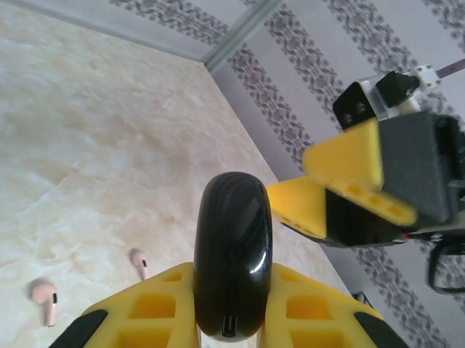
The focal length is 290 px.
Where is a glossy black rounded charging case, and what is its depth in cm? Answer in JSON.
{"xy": [233, 257], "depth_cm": 6.6}
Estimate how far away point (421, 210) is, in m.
0.132
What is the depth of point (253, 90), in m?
0.768
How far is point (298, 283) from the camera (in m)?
0.075
